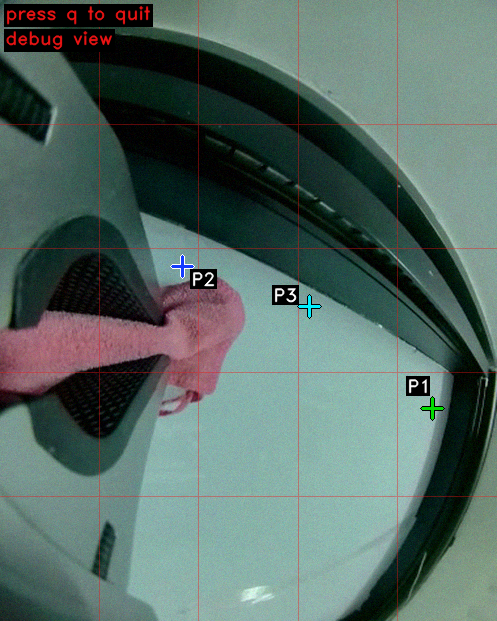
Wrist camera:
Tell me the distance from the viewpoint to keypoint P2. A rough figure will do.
0.14 m.
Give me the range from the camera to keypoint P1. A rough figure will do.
0.27 m.
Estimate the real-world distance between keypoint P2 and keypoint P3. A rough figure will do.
0.11 m.
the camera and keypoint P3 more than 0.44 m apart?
No.
